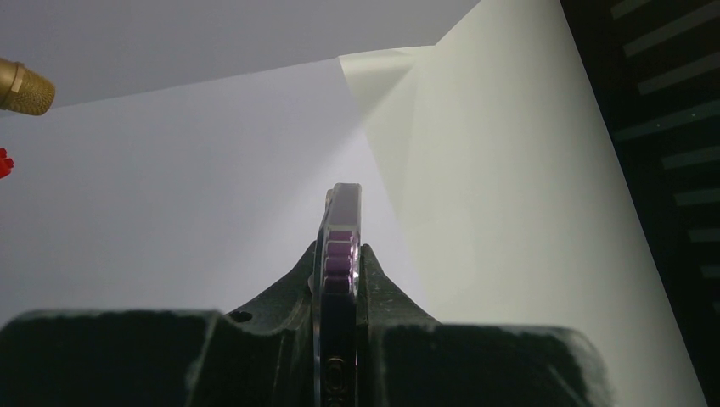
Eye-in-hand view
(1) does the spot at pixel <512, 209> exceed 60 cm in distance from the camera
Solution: Yes.
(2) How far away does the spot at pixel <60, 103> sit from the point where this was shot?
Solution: 66.6 cm.
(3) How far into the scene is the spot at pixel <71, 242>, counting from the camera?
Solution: 63.6 cm.
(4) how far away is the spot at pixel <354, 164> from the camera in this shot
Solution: 90.9 cm.
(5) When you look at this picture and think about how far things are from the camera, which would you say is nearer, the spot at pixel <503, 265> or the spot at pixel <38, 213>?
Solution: The spot at pixel <38, 213>.
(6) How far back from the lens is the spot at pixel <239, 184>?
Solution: 77.8 cm.
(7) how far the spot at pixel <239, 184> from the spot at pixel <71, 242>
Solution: 30.8 cm.
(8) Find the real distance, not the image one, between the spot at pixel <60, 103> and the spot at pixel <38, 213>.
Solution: 20.5 cm.
